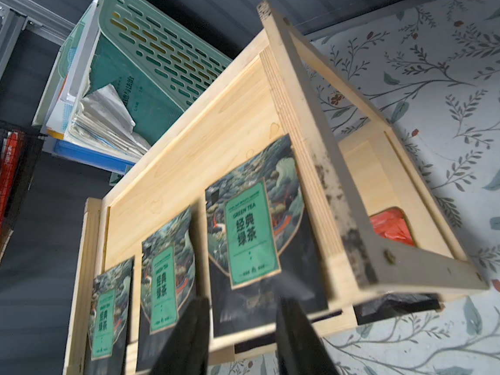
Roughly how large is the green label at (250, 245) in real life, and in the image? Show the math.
True size ≈ 4.8 cm
Opposite edges: (241, 193), (256, 278)
Size in pixels = √((256 − 241)² + (278 − 193)²) = 86 px
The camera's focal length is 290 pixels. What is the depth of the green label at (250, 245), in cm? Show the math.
Depth = focal length × true size / size in pixels = 290 × 4.8 / 86 = 16.2 cm
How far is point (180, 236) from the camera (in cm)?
21.8
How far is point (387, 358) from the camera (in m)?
0.287
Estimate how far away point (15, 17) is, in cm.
63.0
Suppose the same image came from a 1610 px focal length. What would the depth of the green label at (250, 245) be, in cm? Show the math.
Depth = focal length × true size / size in pixels = 1610 × 4.8 / 86 = 89.9 cm
